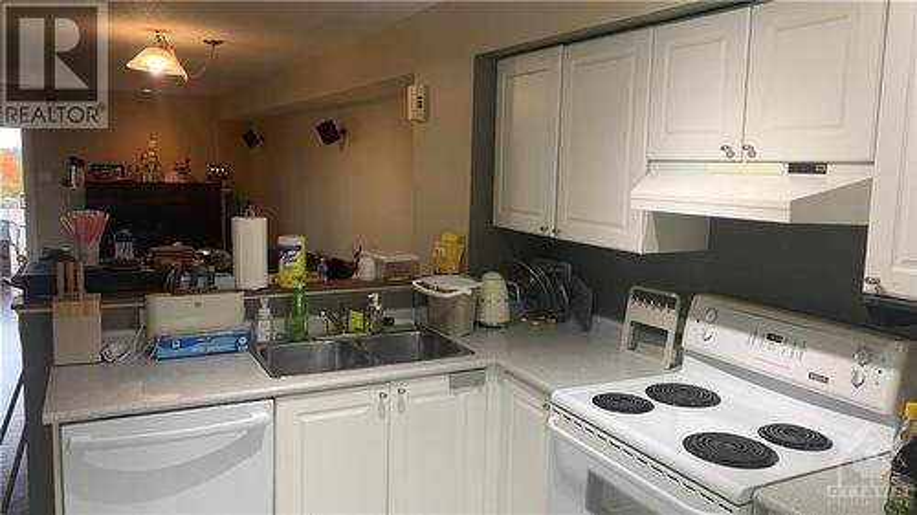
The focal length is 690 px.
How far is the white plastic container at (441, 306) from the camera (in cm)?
290.8
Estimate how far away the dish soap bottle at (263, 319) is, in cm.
272.1
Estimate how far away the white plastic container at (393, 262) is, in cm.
315.6
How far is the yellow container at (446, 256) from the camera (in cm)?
328.1
